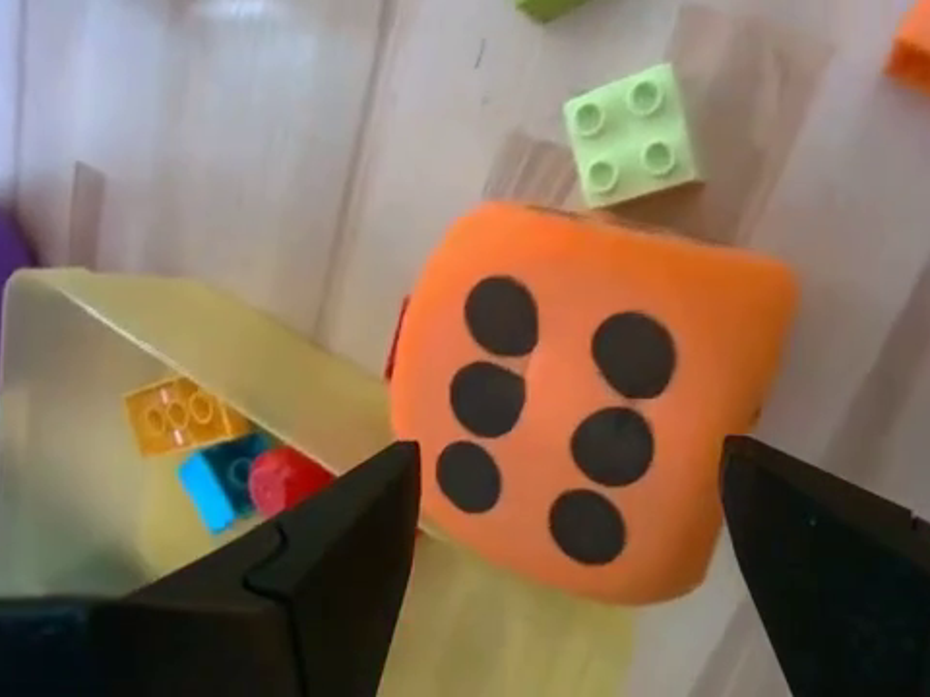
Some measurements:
Packing a shelf left to right in the order shown in the photo, does the large orange plastic block located at column 595, row 330 go in after or before the small red plastic block located at column 289, row 477?
Answer: After.
Which side of the large orange plastic block located at column 595, row 330, right or left, should a spoon go if it must sit between the large orange plastic block located at column 595, row 330 and the small red plastic block located at column 289, row 477 in the picture?
Answer: Left.
Leaving out the nearer of the large orange plastic block located at column 595, row 330 and the small red plastic block located at column 289, row 477 to the camera, is the small red plastic block located at column 289, row 477 the one left?
Answer: Yes.
Does a band rising from the image's bottom edge touch the small red plastic block located at column 289, row 477 before it touches the large orange plastic block located at column 595, row 330?
Answer: Yes.
Rebuilding this photo as paper cutout layers, should the small red plastic block located at column 289, row 477 be placed behind the large orange plastic block located at column 595, row 330?
Answer: Yes.
If the light green block located at column 626, row 119 were nudged away from the picture's centre line, which way would it travel, right or left?
Answer: Right.
